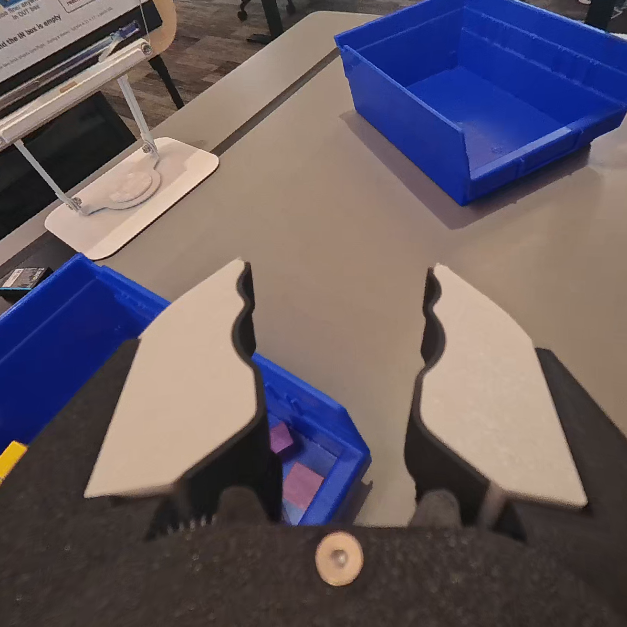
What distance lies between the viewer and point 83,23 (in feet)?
1.342

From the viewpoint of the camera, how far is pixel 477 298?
0.104m

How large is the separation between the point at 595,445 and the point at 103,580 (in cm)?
7.8

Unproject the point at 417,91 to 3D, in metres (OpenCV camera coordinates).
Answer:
(0.161, -0.337, 0.552)

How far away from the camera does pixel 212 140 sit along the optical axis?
0.606 metres

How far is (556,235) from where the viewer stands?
0.367 m

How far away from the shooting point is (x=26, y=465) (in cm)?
6.9

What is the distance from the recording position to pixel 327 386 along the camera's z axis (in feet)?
1.118

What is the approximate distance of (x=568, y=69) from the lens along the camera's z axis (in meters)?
0.411

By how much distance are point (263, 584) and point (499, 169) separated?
0.417 meters

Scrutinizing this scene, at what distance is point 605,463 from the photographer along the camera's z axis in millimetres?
63

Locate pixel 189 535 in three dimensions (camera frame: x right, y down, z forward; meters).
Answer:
(-0.016, 0.029, 0.055)

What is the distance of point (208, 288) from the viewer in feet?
0.363

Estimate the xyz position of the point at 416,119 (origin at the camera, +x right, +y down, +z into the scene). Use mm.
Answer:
(114, -212, 398)
